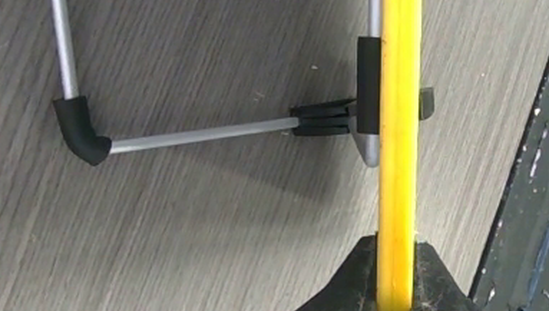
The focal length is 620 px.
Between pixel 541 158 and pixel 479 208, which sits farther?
pixel 541 158

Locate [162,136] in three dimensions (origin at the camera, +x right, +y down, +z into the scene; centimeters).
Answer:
(-4.3, -0.7, 26.4)

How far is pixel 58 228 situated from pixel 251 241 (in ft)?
0.271

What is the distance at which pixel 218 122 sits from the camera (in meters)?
0.276

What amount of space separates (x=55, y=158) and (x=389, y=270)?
174mm

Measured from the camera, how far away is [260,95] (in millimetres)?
285

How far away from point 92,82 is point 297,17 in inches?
3.73

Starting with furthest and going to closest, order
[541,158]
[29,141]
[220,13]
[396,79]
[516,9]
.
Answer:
[541,158] → [516,9] → [220,13] → [29,141] → [396,79]

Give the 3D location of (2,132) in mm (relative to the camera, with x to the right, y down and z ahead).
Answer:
(-91, -7, 234)

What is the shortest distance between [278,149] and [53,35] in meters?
0.104

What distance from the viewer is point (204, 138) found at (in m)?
0.273

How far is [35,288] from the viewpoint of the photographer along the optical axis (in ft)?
0.810

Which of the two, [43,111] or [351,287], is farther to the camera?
[43,111]

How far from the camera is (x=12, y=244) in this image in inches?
9.48

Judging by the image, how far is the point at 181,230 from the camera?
0.899ft

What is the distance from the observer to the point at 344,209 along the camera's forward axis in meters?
0.319

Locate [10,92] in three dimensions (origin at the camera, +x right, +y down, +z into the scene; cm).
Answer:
(-8.8, -2.1, 23.4)

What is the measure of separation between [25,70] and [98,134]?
0.032m

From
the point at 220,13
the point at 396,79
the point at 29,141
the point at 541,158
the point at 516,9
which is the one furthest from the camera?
the point at 541,158

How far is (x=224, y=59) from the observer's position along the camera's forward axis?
273 mm

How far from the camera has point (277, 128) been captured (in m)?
0.292

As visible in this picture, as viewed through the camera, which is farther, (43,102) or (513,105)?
(513,105)

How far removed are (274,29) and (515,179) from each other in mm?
208
